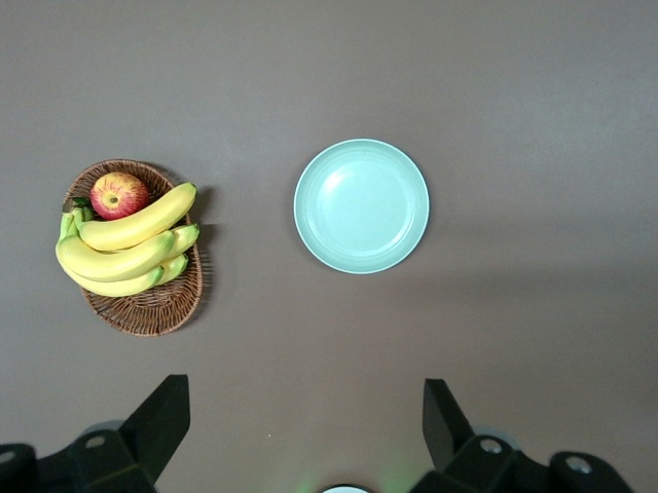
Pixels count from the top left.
<question>Which side of the brown wicker basket at (158, 310) do I nudge, left or right, so it ends up closer to the middle of the image? Return JSON.</question>
<answer>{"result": "left"}</answer>
<question>Sweeping sideways from the photo's centre, which direction gets you to the edge without ever passing the brown wicker basket at (158, 310), left or right? Return JSON.</question>
<answer>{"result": "right"}</answer>
